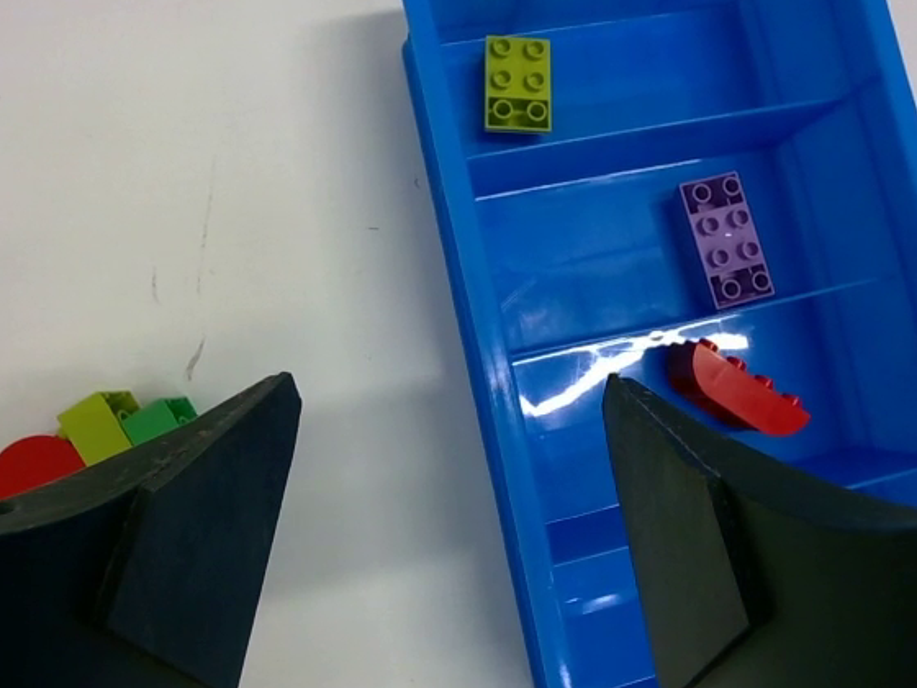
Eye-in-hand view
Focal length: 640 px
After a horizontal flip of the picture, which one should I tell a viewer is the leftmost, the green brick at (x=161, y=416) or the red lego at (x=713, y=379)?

the red lego

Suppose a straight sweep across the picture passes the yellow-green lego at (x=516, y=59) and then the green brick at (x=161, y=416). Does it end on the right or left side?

left

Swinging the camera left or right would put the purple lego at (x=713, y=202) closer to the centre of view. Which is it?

right

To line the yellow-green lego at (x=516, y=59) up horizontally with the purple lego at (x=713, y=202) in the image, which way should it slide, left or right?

right

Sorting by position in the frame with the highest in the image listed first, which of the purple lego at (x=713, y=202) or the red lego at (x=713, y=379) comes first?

the purple lego

